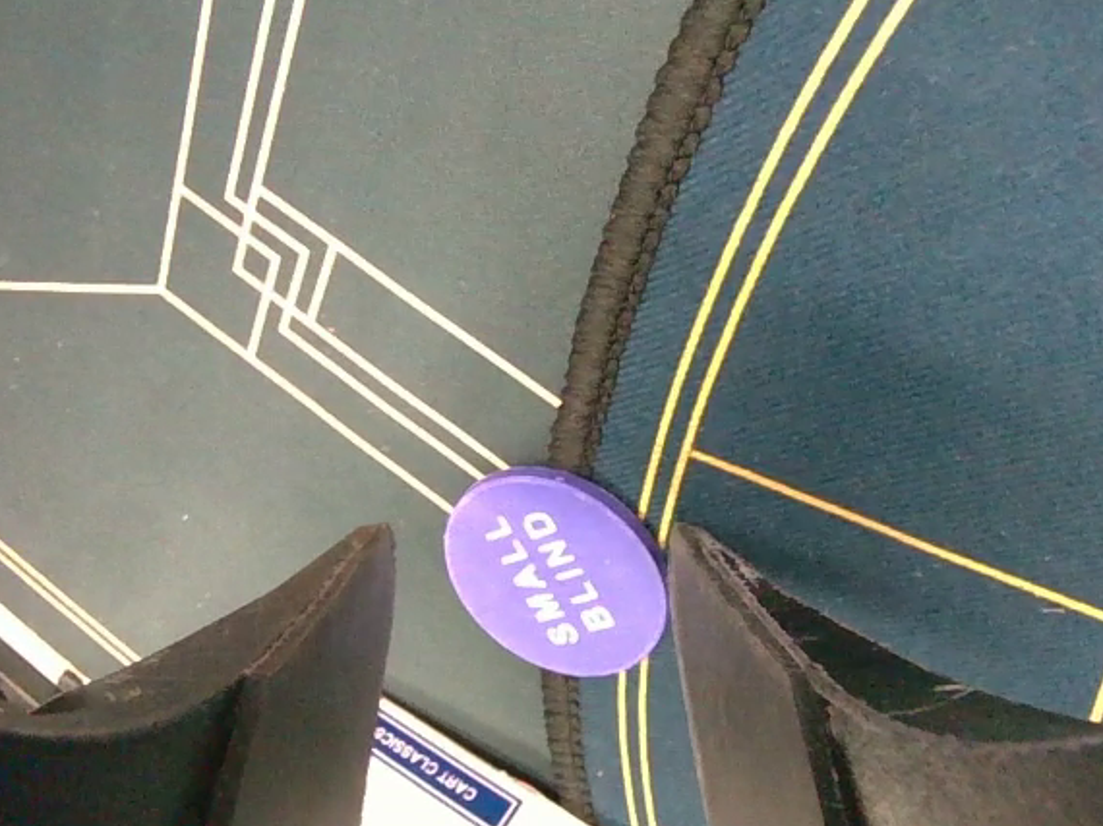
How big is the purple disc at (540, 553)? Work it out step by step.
Physical span: about 4.7 cm
Edge pixels: (473, 486), (644, 657)
Span in pixels = sqrt((644 - 473)^2 + (657 - 486)^2) = 242 px
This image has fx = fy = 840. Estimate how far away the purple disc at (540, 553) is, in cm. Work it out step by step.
Distance = focal length * physical span / span in pixels = 840 * 4.7 / 242 = 16.3 cm
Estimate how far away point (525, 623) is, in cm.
17.4
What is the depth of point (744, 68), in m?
0.11
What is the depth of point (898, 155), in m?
0.11
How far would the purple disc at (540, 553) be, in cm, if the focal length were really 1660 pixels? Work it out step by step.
Distance = focal length * physical span / span in pixels = 1660 * 4.7 / 242 = 32.2 cm
